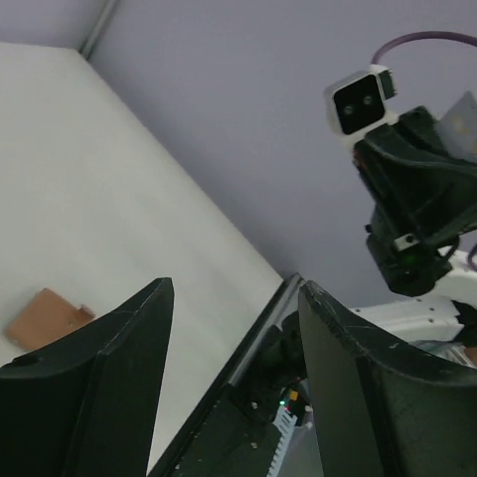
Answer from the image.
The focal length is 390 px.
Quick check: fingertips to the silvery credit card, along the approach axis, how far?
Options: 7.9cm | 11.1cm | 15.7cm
11.1cm
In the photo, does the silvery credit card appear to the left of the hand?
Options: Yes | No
No
